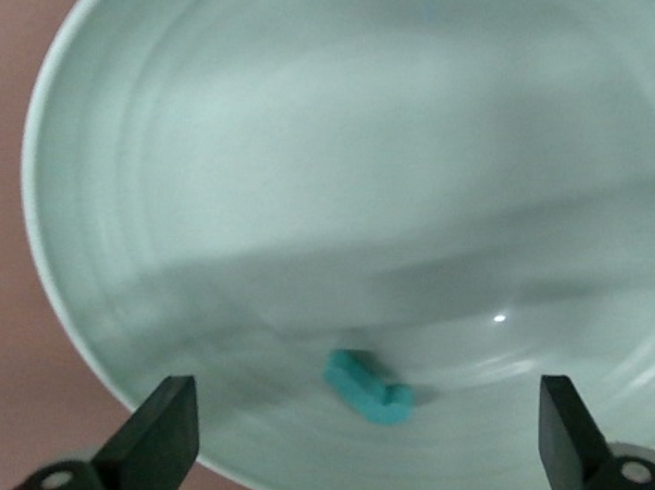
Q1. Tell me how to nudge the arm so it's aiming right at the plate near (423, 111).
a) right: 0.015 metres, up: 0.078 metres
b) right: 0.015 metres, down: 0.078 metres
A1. a) right: 0.015 metres, up: 0.078 metres

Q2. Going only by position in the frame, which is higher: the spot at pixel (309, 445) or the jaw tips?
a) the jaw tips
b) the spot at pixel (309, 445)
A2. a) the jaw tips

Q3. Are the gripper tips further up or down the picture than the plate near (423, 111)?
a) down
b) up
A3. a) down

